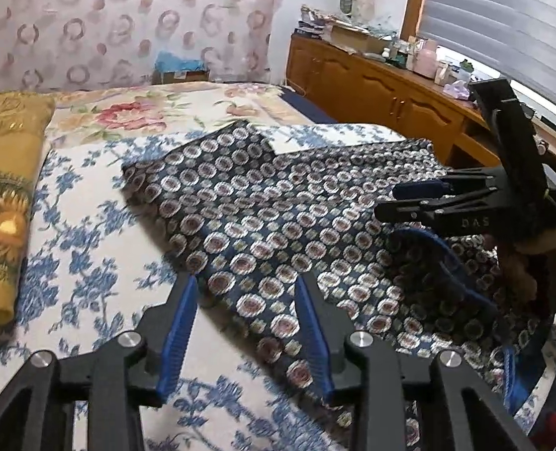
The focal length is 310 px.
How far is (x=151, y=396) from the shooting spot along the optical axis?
0.208ft

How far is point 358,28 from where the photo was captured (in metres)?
1.506

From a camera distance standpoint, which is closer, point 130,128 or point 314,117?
point 130,128

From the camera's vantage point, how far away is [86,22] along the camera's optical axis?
4.221 feet

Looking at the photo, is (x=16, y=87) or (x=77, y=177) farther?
(x=16, y=87)

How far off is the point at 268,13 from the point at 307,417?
2319 millimetres

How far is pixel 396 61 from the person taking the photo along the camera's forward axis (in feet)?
5.338

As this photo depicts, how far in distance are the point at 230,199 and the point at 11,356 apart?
0.209 meters

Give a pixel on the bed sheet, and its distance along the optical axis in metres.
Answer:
(92, 220), 0.227 metres

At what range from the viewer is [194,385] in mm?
155

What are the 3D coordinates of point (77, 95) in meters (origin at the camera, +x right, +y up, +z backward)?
(-0.890, 0.577, -1.063)

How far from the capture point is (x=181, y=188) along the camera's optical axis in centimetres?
23.8

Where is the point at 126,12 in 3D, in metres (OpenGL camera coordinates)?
(-0.921, 1.326, -1.384)

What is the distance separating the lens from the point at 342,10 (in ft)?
6.553

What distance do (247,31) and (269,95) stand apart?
0.892 m

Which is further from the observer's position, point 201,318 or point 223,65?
point 223,65

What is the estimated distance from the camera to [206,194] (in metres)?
0.243

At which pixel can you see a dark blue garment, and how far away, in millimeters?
[275,200], 264 millimeters

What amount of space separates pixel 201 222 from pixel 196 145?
0.092 meters
